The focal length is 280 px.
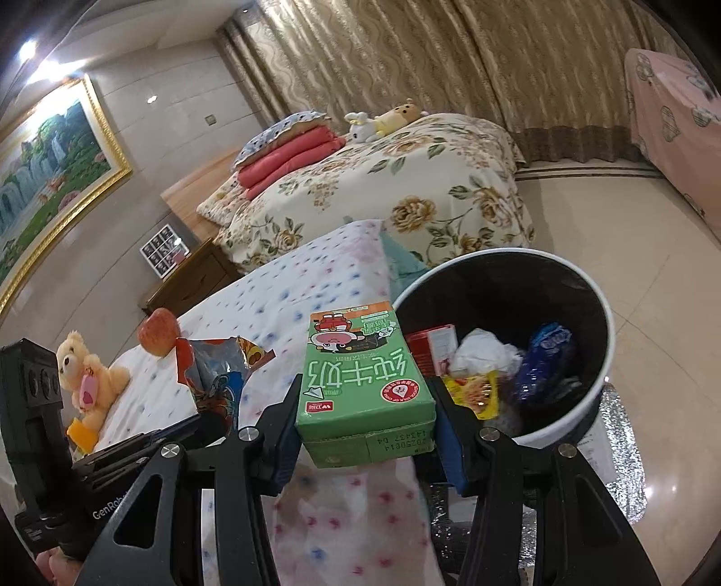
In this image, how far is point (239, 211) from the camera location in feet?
4.525

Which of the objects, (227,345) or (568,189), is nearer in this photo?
(227,345)

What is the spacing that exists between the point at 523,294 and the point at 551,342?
0.063 meters

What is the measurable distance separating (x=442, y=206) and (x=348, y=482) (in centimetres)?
77.7

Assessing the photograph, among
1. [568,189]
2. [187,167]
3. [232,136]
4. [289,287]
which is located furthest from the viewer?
[232,136]

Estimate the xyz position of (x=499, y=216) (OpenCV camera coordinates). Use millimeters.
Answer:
(370, -257, 678)

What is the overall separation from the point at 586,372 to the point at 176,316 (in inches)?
60.39

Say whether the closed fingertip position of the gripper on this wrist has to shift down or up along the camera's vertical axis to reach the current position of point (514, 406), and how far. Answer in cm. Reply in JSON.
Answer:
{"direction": "down", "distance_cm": 4.8}

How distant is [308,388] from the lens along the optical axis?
101 millimetres

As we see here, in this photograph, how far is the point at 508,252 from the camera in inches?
9.78

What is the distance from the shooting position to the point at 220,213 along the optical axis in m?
1.441

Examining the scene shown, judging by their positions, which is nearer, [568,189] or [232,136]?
[568,189]

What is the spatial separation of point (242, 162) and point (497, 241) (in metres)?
1.311

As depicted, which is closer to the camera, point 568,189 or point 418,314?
point 418,314

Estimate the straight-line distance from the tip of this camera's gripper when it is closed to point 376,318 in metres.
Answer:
0.034

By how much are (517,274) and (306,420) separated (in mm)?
253

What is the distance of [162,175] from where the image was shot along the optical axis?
1318 mm

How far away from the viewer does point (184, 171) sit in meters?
1.456

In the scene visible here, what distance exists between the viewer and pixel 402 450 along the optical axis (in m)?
0.095

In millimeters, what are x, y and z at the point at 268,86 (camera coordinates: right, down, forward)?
(-802, -1821, 1614)

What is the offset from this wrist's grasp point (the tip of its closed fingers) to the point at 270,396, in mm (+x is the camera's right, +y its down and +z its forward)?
(-85, 39, 95)

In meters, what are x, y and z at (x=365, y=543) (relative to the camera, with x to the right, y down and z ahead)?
(-0.001, 0.125, 0.109)

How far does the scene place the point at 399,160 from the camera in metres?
0.774

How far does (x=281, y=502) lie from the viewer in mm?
142

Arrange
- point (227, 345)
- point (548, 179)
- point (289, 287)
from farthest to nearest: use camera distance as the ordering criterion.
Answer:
point (548, 179) → point (289, 287) → point (227, 345)

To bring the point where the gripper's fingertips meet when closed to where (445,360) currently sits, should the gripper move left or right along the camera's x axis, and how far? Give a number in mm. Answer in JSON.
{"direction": "right", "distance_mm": 76}

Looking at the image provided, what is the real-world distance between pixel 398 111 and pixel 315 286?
1.186m
